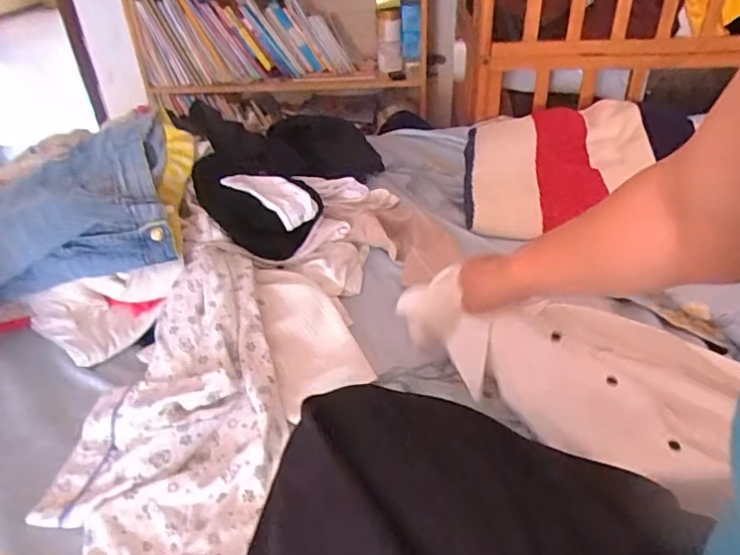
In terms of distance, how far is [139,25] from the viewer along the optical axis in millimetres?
1600

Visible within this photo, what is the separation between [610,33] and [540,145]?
1.047 ft

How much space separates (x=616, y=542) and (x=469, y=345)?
0.314 m

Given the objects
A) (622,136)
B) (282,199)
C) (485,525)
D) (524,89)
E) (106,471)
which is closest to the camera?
(485,525)

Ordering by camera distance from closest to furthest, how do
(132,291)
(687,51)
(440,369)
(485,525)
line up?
(485,525), (440,369), (132,291), (687,51)

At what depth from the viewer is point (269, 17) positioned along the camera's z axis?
1.607 meters

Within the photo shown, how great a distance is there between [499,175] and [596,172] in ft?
0.548

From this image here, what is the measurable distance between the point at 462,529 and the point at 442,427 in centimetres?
7.8

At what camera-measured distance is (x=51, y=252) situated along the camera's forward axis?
718 mm

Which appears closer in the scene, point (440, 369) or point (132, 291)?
point (440, 369)

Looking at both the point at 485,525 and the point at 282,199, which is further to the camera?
the point at 282,199

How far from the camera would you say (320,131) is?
1158 mm

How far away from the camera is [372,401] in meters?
0.429

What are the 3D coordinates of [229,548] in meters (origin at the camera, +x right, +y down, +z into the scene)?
(-0.131, 0.252, 0.519)

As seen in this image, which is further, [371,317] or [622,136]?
[622,136]

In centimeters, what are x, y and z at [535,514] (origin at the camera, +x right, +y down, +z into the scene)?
(10.7, 15.4, 36.1)

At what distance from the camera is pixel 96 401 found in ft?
2.143

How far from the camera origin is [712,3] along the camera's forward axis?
1122 mm

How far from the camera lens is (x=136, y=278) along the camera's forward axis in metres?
0.768

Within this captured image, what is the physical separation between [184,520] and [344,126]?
867 millimetres

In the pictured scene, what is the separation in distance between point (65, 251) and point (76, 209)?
5.6 centimetres

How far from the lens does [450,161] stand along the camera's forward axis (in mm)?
1176

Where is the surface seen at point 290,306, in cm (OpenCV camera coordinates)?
(-10.7, 4.0, 75.8)
